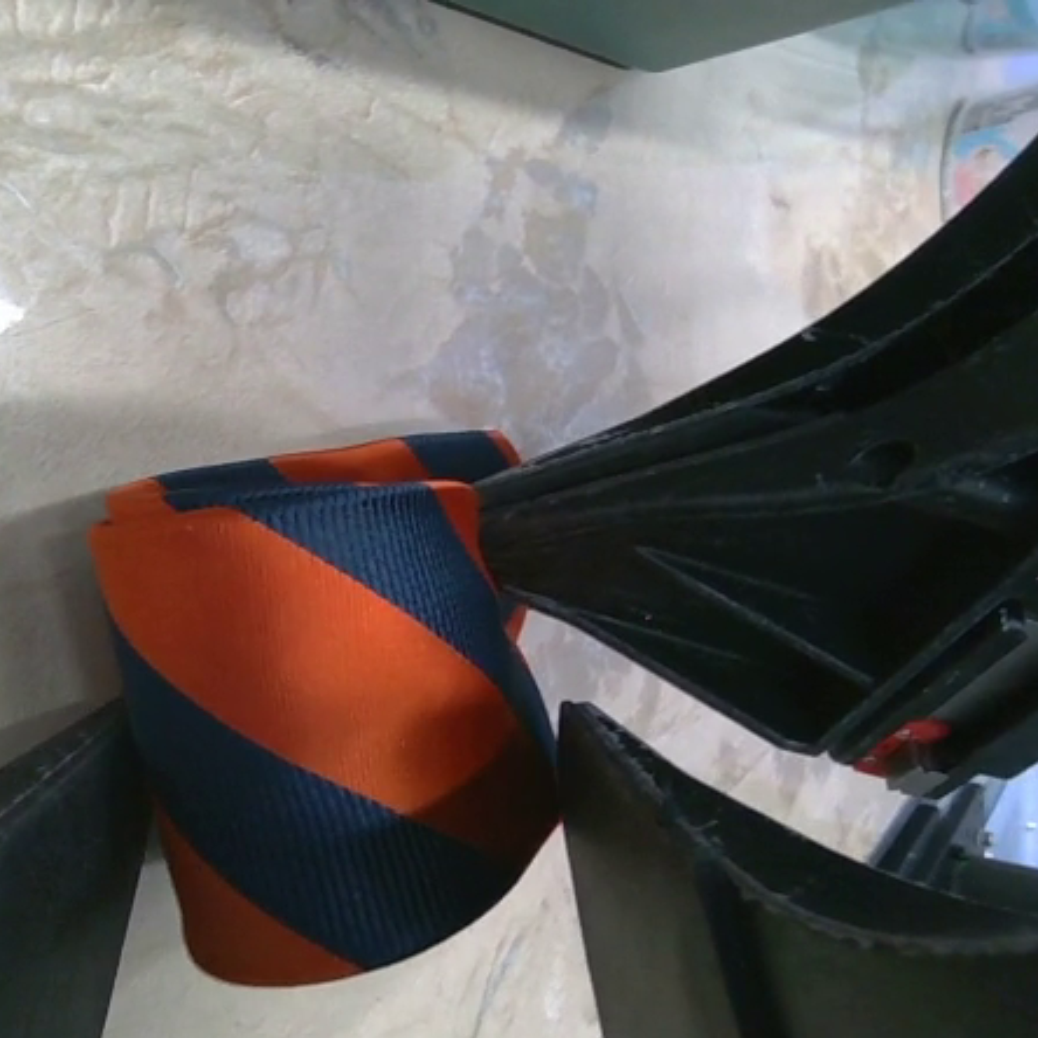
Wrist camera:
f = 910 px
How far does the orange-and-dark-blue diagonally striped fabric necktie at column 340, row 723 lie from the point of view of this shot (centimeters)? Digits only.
11.6
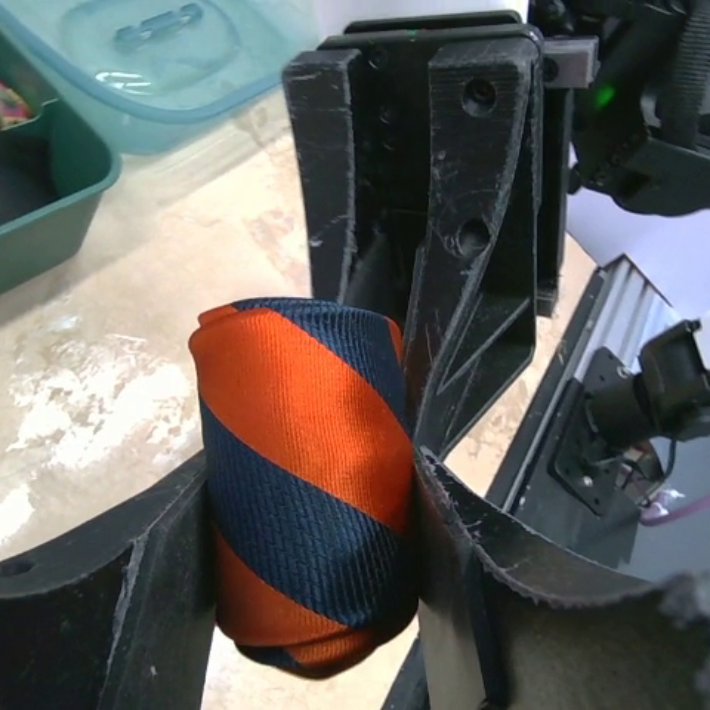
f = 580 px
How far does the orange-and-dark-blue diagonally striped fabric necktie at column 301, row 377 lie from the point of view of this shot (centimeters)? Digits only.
10.8
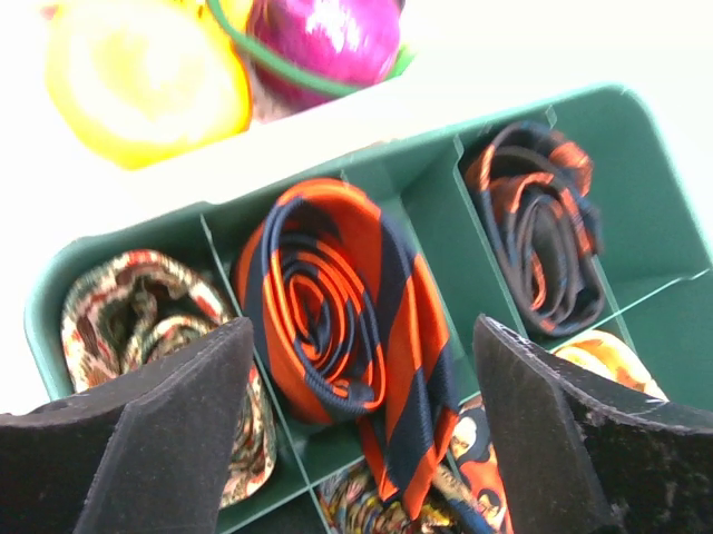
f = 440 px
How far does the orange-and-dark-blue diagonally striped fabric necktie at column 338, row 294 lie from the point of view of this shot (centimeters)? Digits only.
18.3
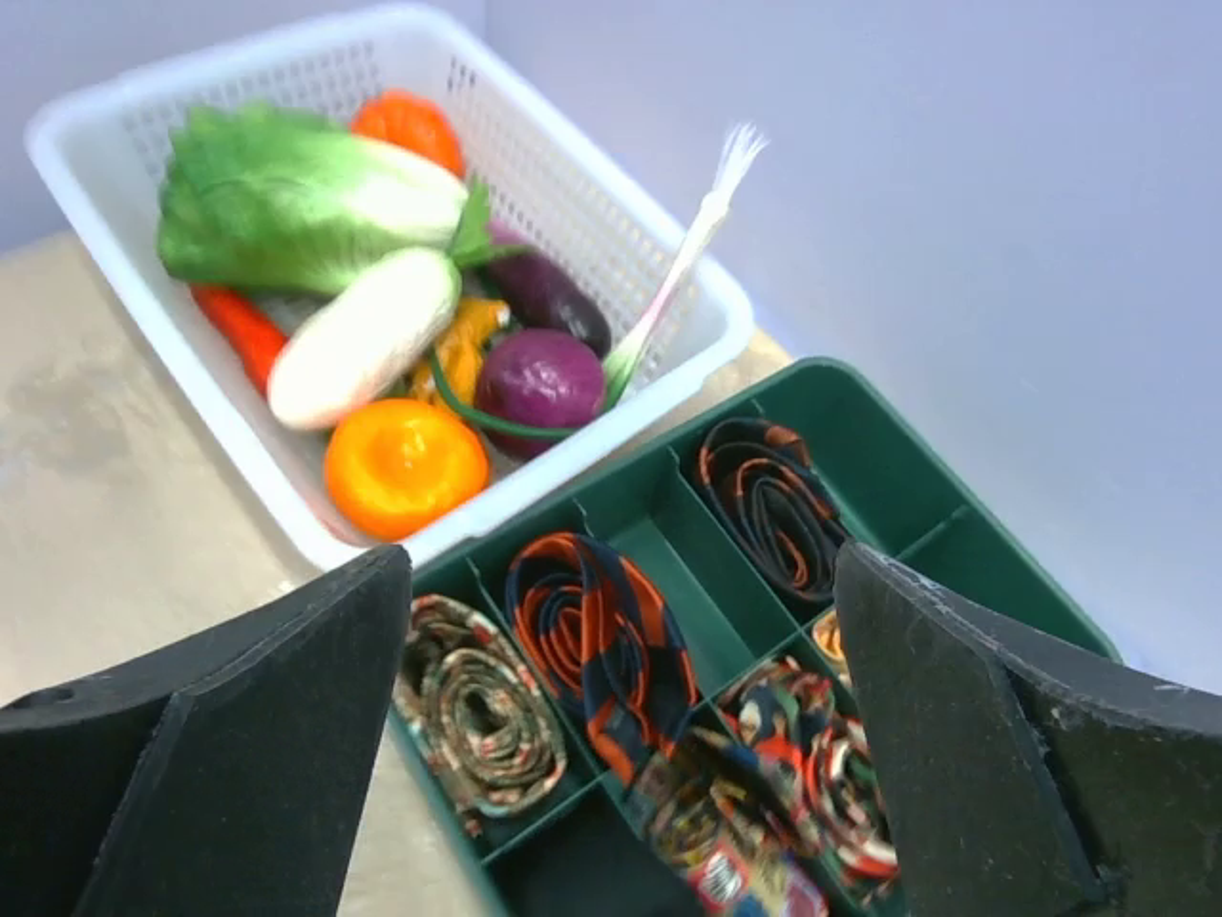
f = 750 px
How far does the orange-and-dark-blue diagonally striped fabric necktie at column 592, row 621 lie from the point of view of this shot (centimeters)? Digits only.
34.2
